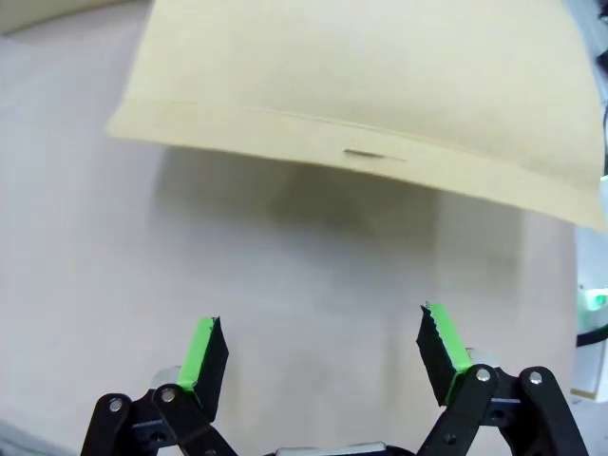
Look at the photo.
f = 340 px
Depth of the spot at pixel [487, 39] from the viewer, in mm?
138 mm.

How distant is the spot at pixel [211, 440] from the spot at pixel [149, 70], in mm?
150 mm.

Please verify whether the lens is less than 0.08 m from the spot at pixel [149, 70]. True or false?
False.

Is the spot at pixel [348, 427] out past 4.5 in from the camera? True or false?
True.

